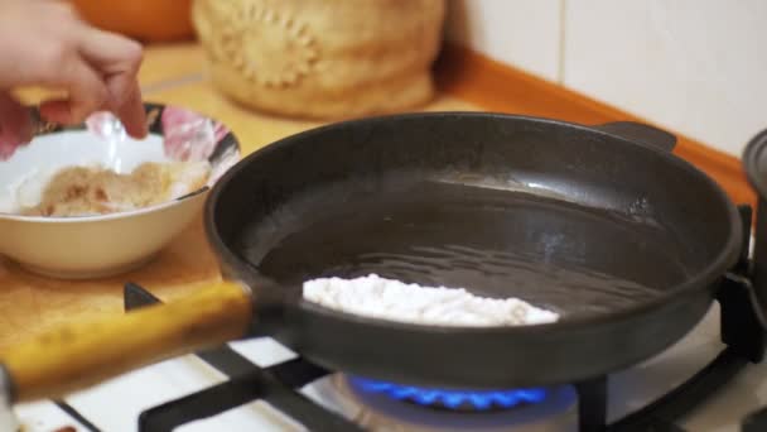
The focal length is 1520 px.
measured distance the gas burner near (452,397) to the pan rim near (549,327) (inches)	3.2
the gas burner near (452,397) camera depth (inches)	27.9
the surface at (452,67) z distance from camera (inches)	46.1
